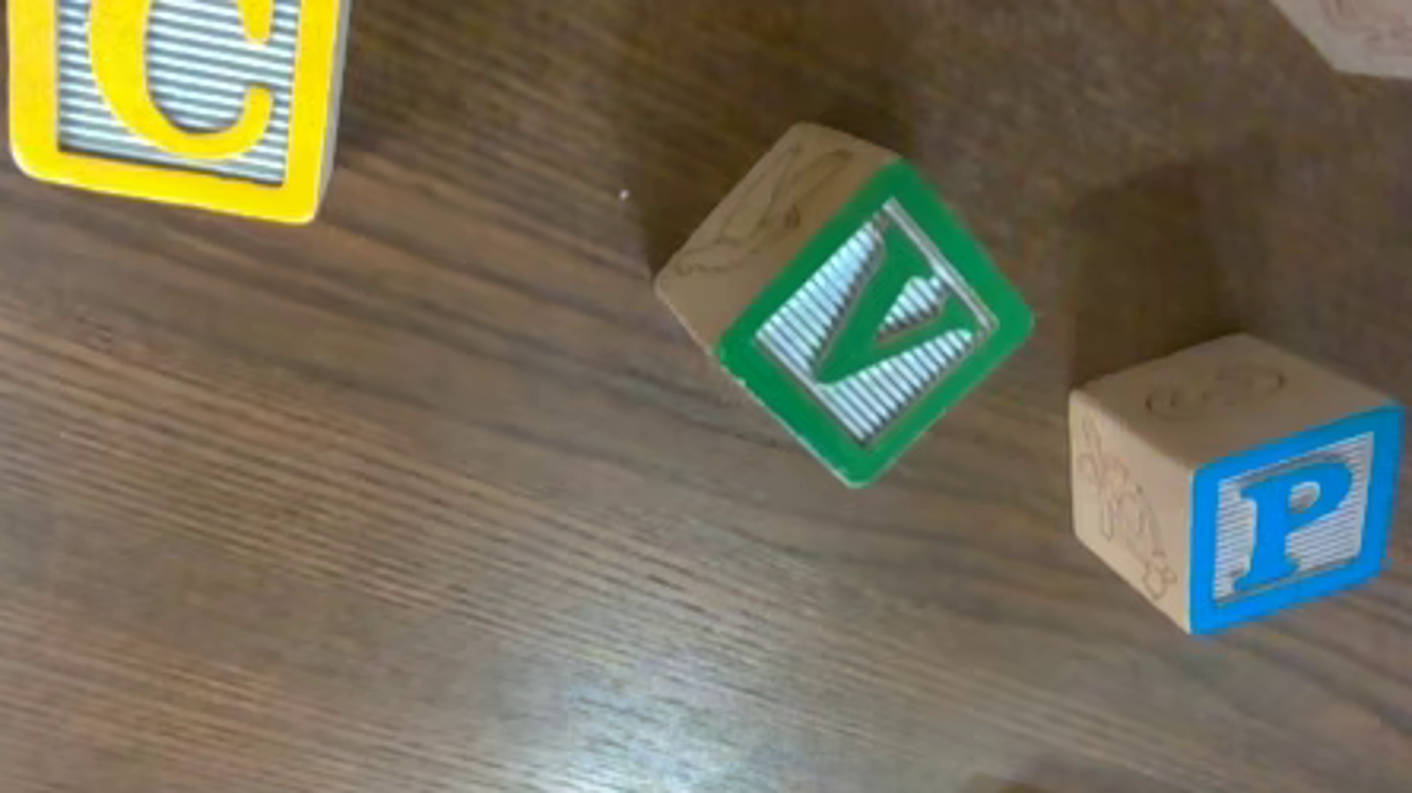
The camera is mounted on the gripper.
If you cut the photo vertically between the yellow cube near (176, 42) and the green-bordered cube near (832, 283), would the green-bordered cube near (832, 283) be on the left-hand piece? no
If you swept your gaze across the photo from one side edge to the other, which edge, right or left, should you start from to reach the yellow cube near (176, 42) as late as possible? right
